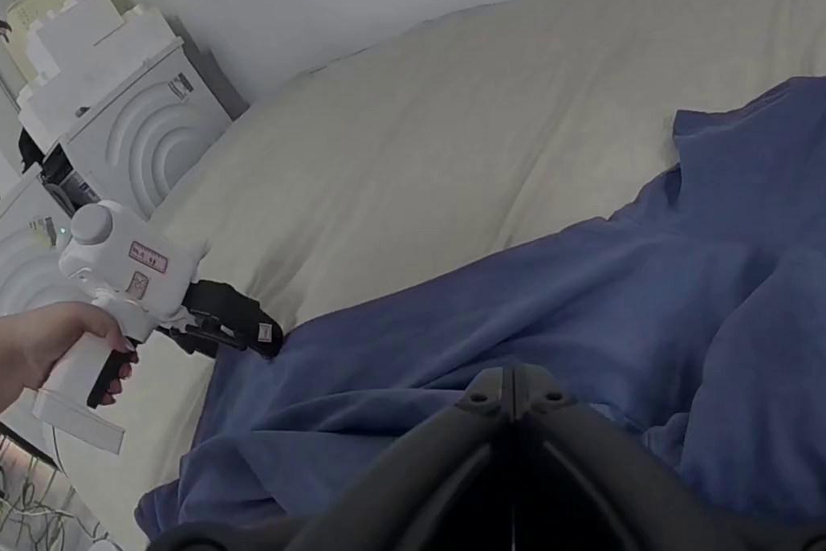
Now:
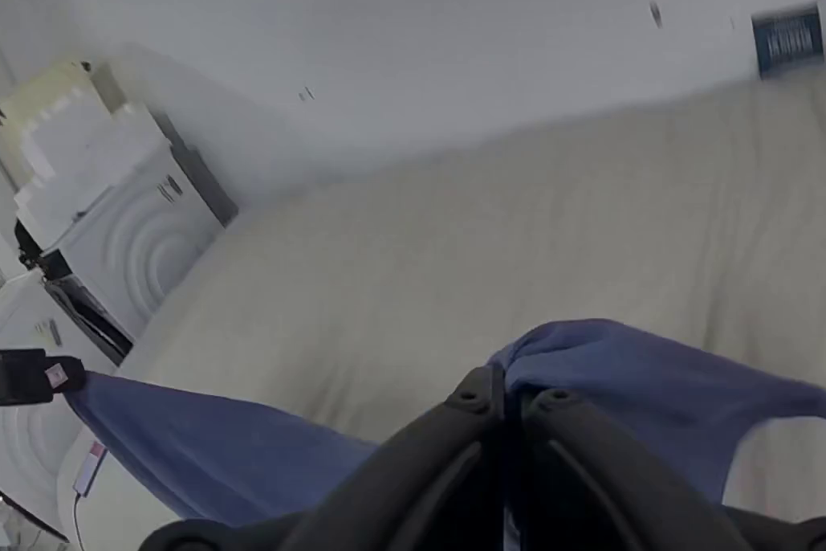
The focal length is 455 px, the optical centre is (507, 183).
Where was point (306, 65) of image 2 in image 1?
out of view
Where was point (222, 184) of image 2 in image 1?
[234, 81]
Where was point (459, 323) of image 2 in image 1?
[513, 104]
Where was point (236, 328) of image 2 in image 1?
[251, 175]
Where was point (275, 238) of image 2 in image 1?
[296, 102]
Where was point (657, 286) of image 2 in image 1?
[735, 44]
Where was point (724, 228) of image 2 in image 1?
[792, 3]
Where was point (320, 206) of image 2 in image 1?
[345, 67]
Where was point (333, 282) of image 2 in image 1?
[362, 111]
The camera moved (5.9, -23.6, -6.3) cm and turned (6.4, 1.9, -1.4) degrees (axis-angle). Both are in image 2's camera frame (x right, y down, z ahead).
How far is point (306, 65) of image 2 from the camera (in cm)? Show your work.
In image 1: out of view, so can't triangulate
Depth ≈ 113.9 cm
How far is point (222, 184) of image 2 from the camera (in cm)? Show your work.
In image 1: (234, 81)
Lens distortion: too large to triangulate
Depth ≈ 146.1 cm
